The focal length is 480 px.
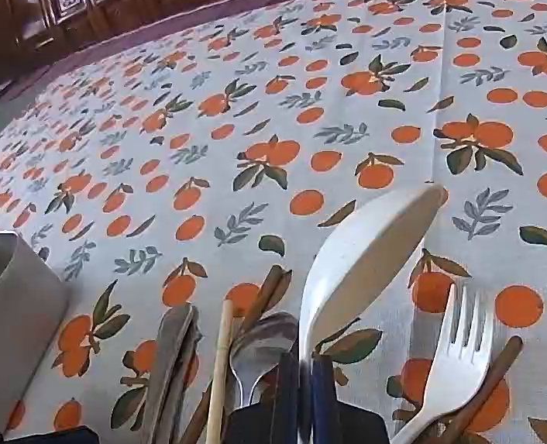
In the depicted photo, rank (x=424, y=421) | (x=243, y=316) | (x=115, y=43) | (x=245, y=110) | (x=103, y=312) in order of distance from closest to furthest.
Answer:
1. (x=424, y=421)
2. (x=243, y=316)
3. (x=103, y=312)
4. (x=245, y=110)
5. (x=115, y=43)

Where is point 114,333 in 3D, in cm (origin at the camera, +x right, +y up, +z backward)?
(-9.0, -6.1, -25.2)

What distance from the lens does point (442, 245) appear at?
0.706ft

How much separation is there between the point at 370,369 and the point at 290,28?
0.432 meters

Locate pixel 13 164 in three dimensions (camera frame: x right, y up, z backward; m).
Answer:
(-0.340, 0.079, -0.555)

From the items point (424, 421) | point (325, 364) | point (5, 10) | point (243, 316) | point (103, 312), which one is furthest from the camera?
point (5, 10)

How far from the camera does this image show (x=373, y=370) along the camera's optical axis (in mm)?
181

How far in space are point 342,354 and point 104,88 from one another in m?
0.553

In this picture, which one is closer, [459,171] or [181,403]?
[181,403]

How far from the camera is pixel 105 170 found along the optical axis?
414 mm

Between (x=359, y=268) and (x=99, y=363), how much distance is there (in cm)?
17.9

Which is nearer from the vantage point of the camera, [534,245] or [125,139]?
[534,245]

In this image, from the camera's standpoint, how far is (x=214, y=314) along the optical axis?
237 mm

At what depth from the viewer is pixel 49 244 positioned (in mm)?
357

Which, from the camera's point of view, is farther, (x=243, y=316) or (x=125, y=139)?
(x=125, y=139)

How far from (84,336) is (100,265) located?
0.195ft

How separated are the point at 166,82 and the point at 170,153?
0.178m

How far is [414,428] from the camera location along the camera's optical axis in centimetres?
15.6

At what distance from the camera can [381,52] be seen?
38.6 centimetres

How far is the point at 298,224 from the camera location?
0.262 metres

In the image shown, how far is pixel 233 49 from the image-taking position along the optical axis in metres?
0.519

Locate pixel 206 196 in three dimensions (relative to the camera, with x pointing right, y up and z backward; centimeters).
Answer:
(-4.5, 1.7, -31.7)

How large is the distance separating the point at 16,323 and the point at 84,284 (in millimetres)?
60
